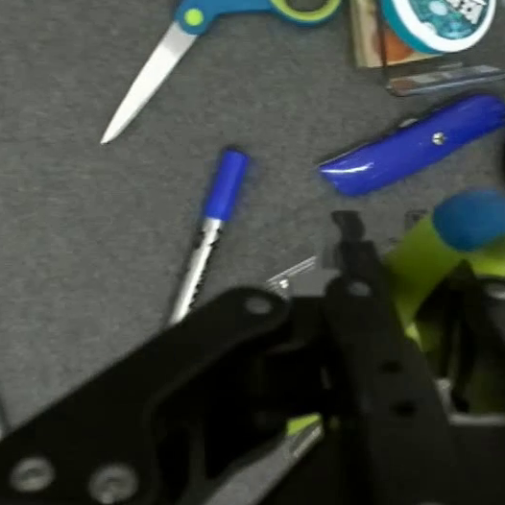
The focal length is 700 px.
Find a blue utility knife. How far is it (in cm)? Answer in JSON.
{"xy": [430, 135], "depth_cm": 46.9}
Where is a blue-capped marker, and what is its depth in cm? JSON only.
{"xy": [233, 164], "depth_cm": 44.3}
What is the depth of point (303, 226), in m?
0.479
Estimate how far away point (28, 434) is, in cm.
8.9
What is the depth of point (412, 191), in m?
0.491
